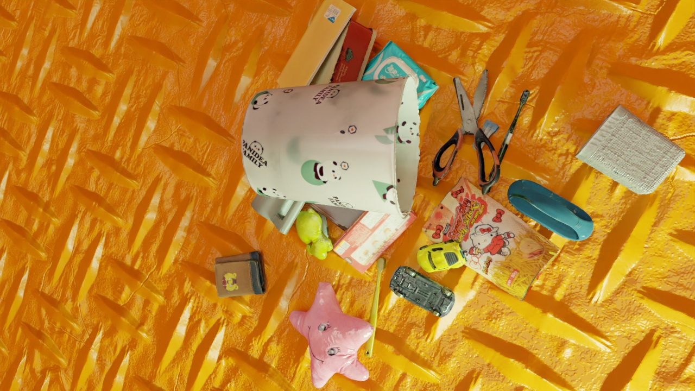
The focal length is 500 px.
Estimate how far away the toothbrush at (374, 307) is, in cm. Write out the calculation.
Edge pixels: (382, 257), (368, 357)
Real span across the line of sight ≈ 18.9 cm
Span in pixels = √((382 − 368)² + (357 − 257)²) = 101 px
Depth = focal length × real span ÷ span in pixels = 500 × 18.9 ÷ 101 = 93.6 cm
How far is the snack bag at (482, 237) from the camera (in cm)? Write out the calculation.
Edge pixels: (439, 204), (537, 277)
Real span across the line of sight ≈ 20.8 cm
Span in pixels = √((537 − 439)² + (277 − 204)²) = 122 px
Depth = focal length × real span ÷ span in pixels = 500 × 20.8 ÷ 122 = 85.2 cm
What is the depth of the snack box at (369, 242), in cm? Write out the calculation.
Edge pixels: (411, 211), (356, 269)
Real span across the line of sight ≈ 14.8 cm
Span in pixels = √((411 − 356)² + (269 − 211)²) = 80 px
Depth = focal length × real span ÷ span in pixels = 500 × 14.8 ÷ 80 = 92.5 cm
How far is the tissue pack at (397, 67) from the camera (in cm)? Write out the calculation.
Edge pixels: (373, 57), (426, 101)
Real span across the line of sight ≈ 12.6 cm
Span in pixels = √((426 − 373)² + (101 − 57)²) = 69 px
Depth = focal length × real span ÷ span in pixels = 500 × 12.6 ÷ 69 = 91.3 cm
